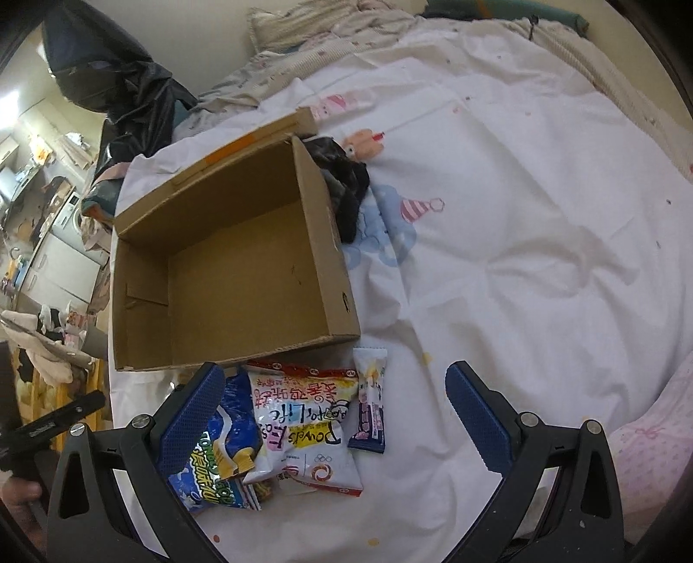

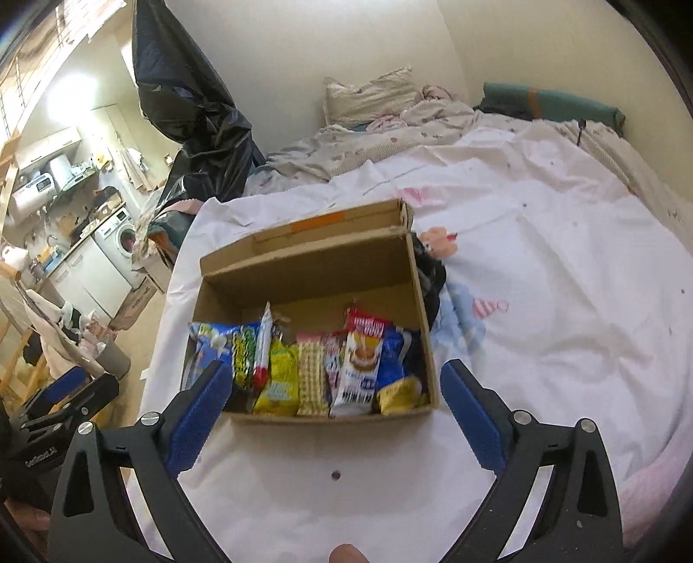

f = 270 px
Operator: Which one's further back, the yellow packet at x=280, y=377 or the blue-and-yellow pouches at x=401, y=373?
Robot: yellow packet
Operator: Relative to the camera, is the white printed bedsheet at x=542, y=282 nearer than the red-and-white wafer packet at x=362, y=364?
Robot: no
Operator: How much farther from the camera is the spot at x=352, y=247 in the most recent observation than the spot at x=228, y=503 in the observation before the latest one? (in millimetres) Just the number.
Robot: 118
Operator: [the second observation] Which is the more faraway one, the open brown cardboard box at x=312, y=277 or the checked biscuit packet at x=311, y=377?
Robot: open brown cardboard box
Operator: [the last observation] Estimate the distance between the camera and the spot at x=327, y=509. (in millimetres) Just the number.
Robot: 203
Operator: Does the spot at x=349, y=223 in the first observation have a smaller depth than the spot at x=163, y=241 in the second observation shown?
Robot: yes
